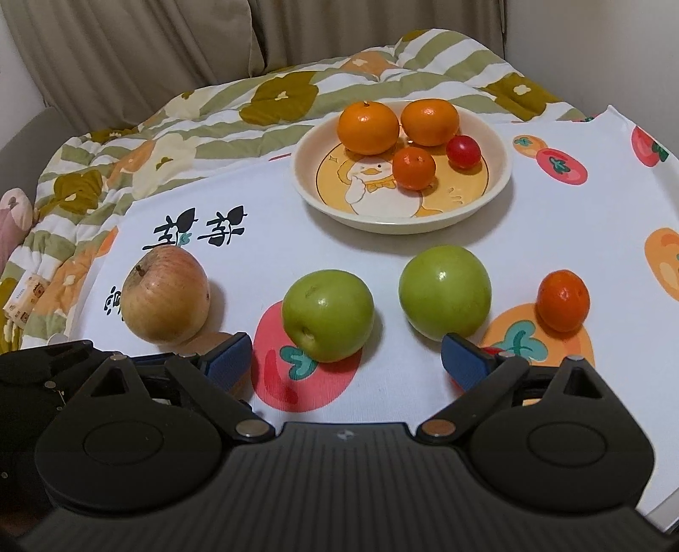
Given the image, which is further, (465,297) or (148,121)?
(148,121)

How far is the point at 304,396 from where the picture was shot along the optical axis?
0.587 feet

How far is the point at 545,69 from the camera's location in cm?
84.0

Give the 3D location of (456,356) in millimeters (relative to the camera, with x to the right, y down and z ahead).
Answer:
(45, 38, 116)

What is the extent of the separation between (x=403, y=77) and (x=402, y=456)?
0.877 m

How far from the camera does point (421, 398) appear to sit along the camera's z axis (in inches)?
6.51

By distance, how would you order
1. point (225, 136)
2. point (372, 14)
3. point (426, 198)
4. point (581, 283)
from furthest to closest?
point (372, 14), point (225, 136), point (426, 198), point (581, 283)

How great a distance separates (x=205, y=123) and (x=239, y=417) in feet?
3.321

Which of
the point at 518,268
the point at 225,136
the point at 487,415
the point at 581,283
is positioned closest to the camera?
the point at 487,415

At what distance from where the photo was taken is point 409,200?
25.6 cm

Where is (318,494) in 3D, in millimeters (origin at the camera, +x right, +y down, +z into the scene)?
(-4, 37, 40)

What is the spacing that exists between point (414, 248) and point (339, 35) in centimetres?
122.9

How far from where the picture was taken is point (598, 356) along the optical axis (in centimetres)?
15.0

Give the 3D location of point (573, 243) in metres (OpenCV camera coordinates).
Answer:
(0.185, -0.014, 0.205)

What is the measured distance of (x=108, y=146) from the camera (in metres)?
0.951

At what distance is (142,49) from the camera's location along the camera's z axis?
34.99 inches

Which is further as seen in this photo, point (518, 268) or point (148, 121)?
point (148, 121)

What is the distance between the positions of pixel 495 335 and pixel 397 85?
2.436 feet

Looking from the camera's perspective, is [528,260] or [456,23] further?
[456,23]

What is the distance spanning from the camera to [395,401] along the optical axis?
0.550 ft

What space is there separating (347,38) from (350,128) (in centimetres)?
111.2

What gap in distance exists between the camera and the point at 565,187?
0.242 m

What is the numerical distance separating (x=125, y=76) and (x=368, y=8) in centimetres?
110.8
